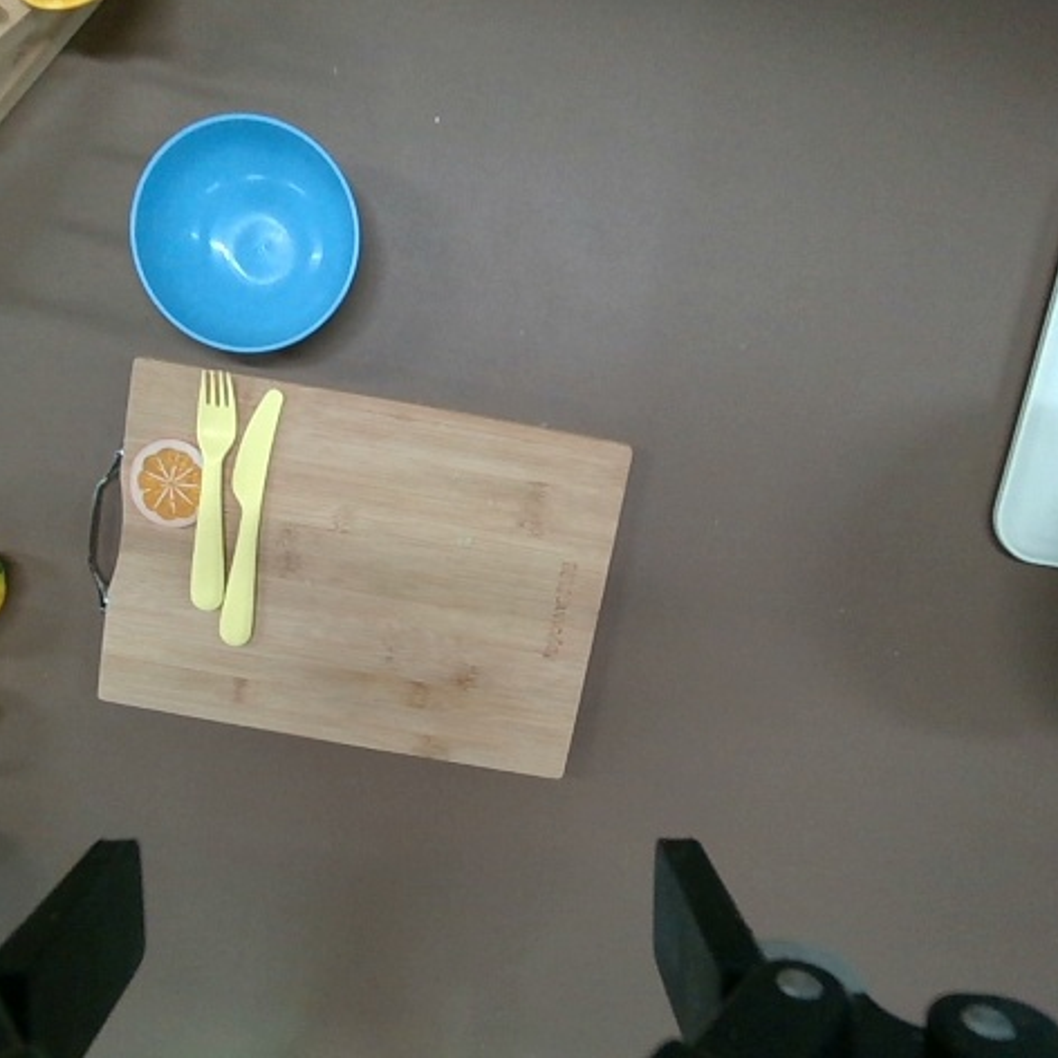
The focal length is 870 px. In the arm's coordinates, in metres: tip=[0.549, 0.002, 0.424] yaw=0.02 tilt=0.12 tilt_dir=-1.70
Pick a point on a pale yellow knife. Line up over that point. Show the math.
Pale yellow knife: at (252, 465)
Going straight down, the gripper lands at: (451, 491)
Gap right in the image ≈ -0.130 m
Gap up in the image ≈ 0.020 m
Image right, in the arm's axes = (cos(yaw), sin(yaw)) = (cos(0.02), sin(0.02)) = (1.000, 0.020)
Image up, in the arm's axes = (-sin(yaw), cos(yaw)) = (-0.020, 1.000)
Move = gap right × image right + gap up × image up = -0.130 × (1.000, 0.020) + 0.020 × (-0.020, 1.000) = (-0.130, 0.017) m
Goal = tip + move = (0.549, 0.002) + (-0.130, 0.017) = (0.419, 0.019) m
Distance to move = √((-0.130)² + 0.017²) = 0.131 m
Lined up already (within 0.02 m)? 0.131 ≥ 0.02, so no
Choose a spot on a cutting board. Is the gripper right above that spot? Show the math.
Cutting board: at (435, 548)
Going straight down, the gripper lands at: (451, 491)
Gap right in the image ≈ -0.011 m
Gap up in the image ≈ -0.038 m
Image right, in the arm's axes = (cos(yaw), sin(yaw)) = (cos(0.02), sin(0.02)) = (1.000, 0.020)
Image up, in the arm's axes = (-sin(yaw), cos(yaw)) = (-0.020, 1.000)
Move = gap right × image right + gap up × image up = -0.011 × (1.000, 0.020) + (-0.038) × (-0.020, 1.000) = (-0.010, -0.038) m
Goal = tip + move = (0.549, 0.002) + (-0.010, -0.038) = (0.539, -0.036) m
Distance to move = √((-0.010)² + (-0.038)²) = 0.039 m
Lined up (within 0.02 m)? 0.039 ≥ 0.02, so no
